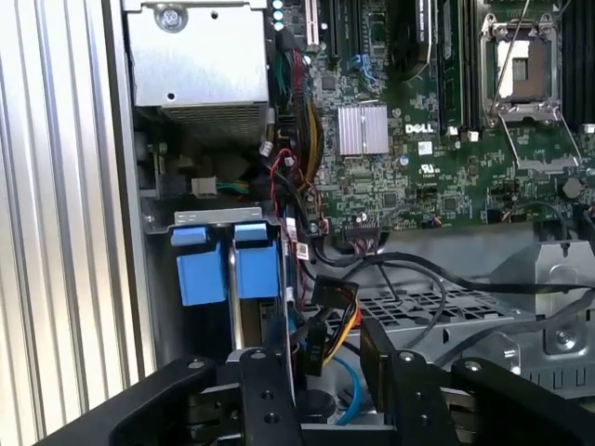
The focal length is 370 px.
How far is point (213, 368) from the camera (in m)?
0.10
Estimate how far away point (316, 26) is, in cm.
30.7
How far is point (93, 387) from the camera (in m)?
0.35
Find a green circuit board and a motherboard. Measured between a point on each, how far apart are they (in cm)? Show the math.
Green circuit board: at (457, 177), depth ≈ 34.5 cm
Motherboard: at (444, 123), depth ≈ 32.8 cm
Offset across the image ≈ 5.0 cm
Depth offset = 34.5 − 32.8 = 1.7 cm
Distance = √(offset across the image² + depth offset²) = √(5.0² + 1.7²) = 5.3 cm
